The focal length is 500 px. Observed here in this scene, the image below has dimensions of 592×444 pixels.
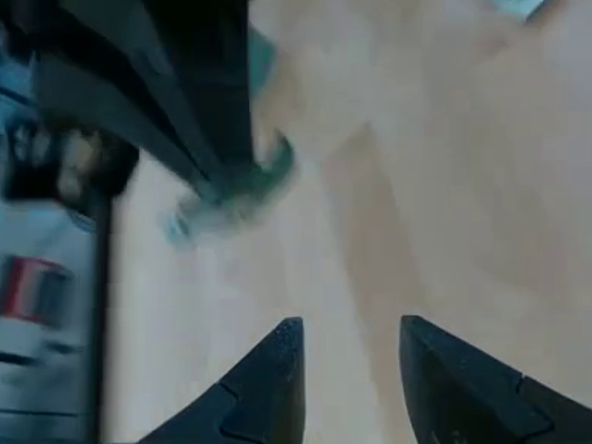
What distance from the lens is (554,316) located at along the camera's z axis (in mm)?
206

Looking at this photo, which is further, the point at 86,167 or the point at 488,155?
the point at 488,155

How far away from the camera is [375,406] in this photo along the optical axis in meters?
0.253

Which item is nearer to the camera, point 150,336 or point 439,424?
point 439,424

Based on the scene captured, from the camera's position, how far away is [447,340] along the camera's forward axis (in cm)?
9.0

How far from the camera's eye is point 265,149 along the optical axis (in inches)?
16.22

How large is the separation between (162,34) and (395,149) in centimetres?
18.9

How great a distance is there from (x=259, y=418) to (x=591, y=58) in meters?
0.246

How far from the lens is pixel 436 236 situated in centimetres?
26.3

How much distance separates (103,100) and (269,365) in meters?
0.118

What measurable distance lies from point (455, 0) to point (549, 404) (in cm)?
30.3

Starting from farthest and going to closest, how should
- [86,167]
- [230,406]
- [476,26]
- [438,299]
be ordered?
1. [476,26]
2. [438,299]
3. [86,167]
4. [230,406]

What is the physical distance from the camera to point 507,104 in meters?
0.259

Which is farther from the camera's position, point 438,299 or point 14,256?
point 14,256

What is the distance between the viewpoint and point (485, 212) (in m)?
0.246

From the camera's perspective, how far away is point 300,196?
0.359 m

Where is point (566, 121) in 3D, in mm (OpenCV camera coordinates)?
(127, -47, 232)

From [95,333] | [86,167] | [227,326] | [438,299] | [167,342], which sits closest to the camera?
[86,167]

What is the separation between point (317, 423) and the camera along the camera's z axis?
277mm

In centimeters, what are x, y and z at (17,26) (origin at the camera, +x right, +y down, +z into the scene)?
(-9.2, -6.4, 16.7)

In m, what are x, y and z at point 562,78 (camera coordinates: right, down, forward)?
(0.129, -0.069, 0.241)

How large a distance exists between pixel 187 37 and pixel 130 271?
405mm

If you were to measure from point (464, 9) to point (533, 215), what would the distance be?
0.481 feet
